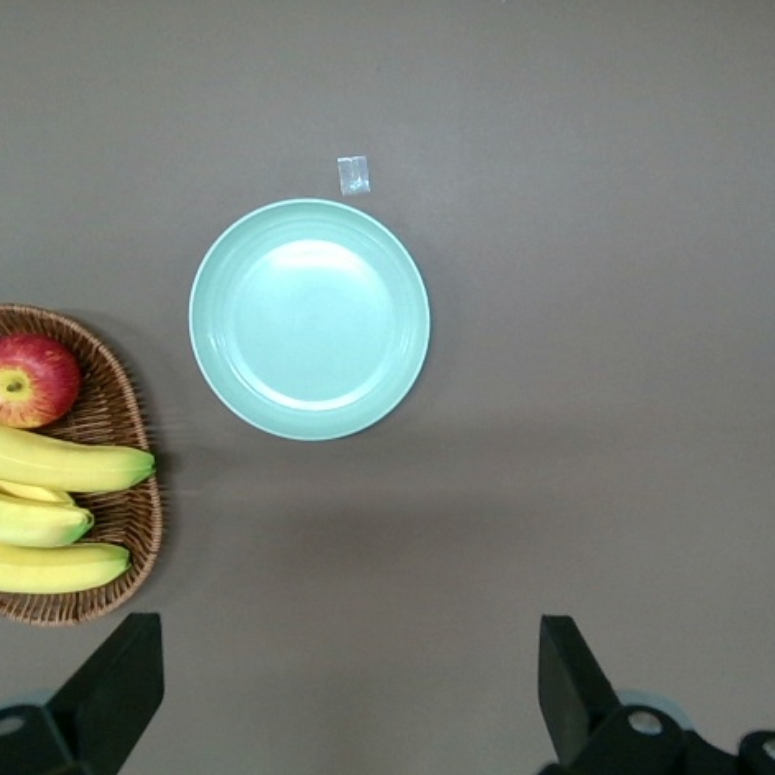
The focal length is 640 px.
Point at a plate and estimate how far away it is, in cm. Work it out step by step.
Pixel: (310, 320)
Edge pixels: (310, 199), (310, 440)
Span in pixels = 440 - 199 = 241 px
Physical span ≈ 19.7 cm
Distance from the camera = focal length · physical span / span in pixels = 640 · 19.7 / 241 = 52.3 cm
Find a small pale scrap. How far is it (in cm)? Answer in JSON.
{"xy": [354, 176], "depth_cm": 52.9}
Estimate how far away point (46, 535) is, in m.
0.50
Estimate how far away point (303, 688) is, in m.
0.59
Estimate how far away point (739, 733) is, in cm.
59.8
